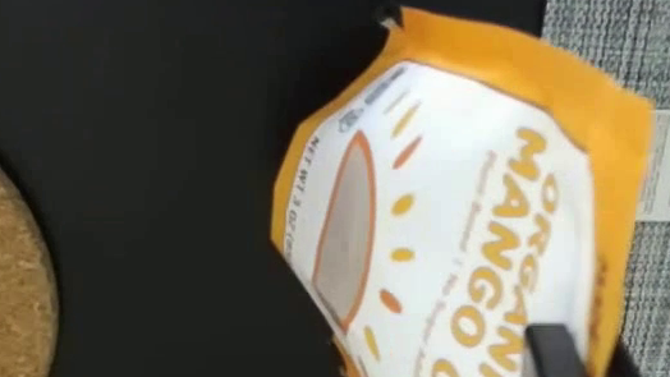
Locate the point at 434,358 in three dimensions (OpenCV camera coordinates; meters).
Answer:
(0.021, 0.036, 0.195)

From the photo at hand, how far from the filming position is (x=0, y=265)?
0.36 meters

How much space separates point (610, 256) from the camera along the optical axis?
0.16 m

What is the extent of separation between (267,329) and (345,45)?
117 millimetres

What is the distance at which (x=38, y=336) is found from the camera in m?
0.37

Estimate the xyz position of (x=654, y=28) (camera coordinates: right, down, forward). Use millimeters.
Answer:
(116, -58, 343)

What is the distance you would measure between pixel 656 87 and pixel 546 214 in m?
0.20

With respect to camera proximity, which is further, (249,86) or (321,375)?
(321,375)

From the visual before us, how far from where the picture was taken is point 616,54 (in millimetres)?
345

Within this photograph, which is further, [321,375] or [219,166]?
[321,375]

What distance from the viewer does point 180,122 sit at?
0.34 metres

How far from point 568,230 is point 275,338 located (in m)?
0.23

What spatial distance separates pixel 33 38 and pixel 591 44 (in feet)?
0.64

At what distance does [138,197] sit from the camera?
0.35 meters

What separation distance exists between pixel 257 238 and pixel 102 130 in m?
0.07

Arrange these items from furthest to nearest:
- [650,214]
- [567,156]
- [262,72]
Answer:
[650,214] → [262,72] → [567,156]

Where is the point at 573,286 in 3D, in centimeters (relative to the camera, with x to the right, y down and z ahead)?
(4.3, 1.8, 16.5)

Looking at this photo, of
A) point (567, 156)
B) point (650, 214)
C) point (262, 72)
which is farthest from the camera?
point (650, 214)

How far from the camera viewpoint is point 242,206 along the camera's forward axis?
356 millimetres

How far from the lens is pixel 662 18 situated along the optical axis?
0.34 meters

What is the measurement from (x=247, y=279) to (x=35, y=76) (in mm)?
105

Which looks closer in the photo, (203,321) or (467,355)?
(467,355)

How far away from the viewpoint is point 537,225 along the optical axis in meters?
0.18
